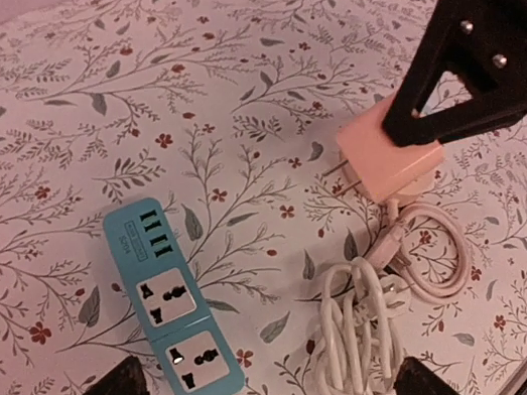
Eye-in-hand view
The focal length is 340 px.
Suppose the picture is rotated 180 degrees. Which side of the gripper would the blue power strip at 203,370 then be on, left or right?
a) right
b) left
a
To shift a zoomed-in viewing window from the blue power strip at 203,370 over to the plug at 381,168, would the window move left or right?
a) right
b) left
a
